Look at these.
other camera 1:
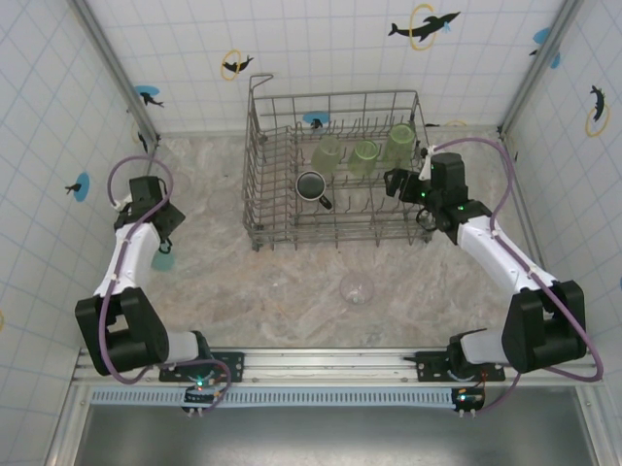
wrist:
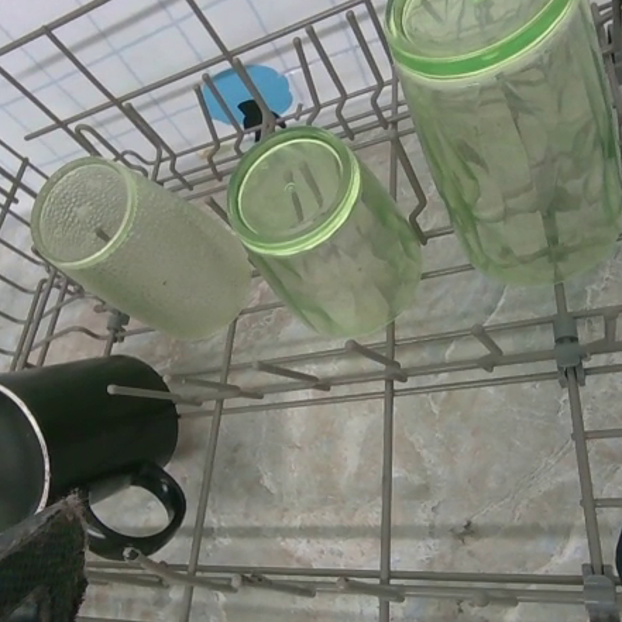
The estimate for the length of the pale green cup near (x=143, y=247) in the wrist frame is 129 mm.
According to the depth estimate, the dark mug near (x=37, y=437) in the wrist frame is 254 mm from the camera.
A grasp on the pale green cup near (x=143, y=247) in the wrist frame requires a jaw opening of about 67 mm.
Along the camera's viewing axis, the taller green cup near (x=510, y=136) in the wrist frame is 181 mm out.
